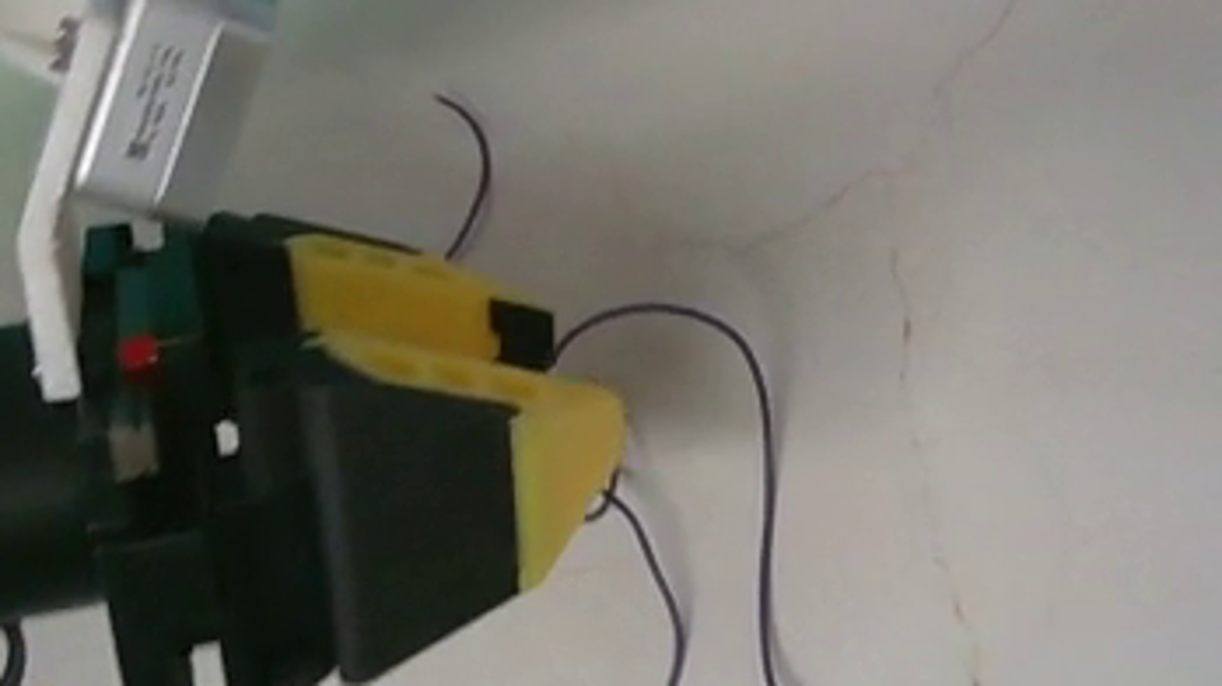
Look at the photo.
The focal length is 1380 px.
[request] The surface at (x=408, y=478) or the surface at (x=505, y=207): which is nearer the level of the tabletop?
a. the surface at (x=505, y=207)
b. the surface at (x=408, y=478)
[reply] a. the surface at (x=505, y=207)
